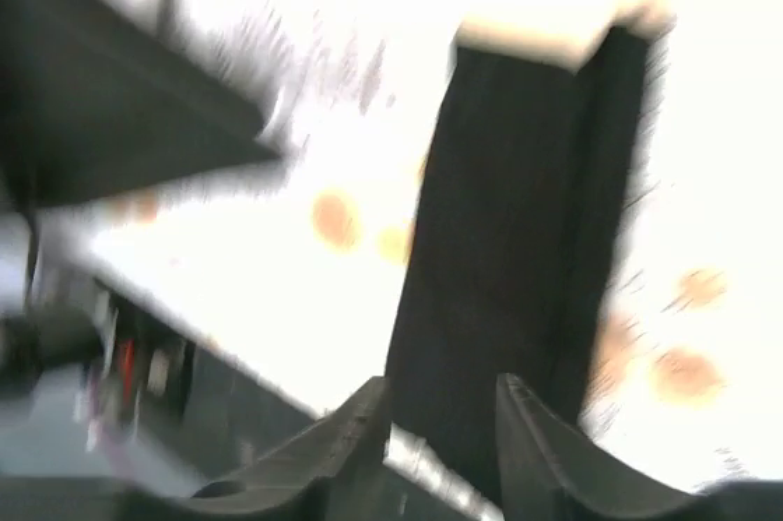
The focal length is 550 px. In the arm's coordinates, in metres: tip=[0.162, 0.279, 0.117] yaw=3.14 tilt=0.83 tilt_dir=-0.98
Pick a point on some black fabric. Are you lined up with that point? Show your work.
Black fabric: at (533, 144)
Where the gripper would land, going straight down: (566, 322)
Error right in the image ≈ -0.017 m
Error up in the image ≈ 0.072 m
Image right, in the arm's axes = (cos(yaw), sin(yaw)) = (cos(3.14), sin(3.14)) = (-1.000, 0.002)
Image up, in the arm's axes = (-sin(yaw), cos(yaw)) = (-0.002, -1.000)
Move = error right × image right + error up × image up = -0.017 × (-1.000, 0.002) + 0.072 × (-0.002, -1.000) = (0.017, -0.072) m
Goal = tip + move = (0.162, 0.279) + (0.017, -0.072) = (0.179, 0.207) m
Length of the move = √(0.017² + (-0.072)²) = 0.074 m
Lined up (within 0.02 m)? 0.074 ≥ 0.02, so no
